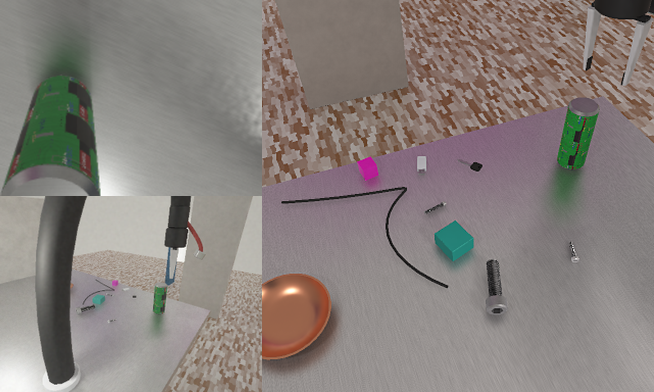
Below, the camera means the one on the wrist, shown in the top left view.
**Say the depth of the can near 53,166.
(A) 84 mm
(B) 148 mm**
B

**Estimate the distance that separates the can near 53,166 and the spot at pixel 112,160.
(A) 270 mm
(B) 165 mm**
B

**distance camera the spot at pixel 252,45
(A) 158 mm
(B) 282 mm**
B

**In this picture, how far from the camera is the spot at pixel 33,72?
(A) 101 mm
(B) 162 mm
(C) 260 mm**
C

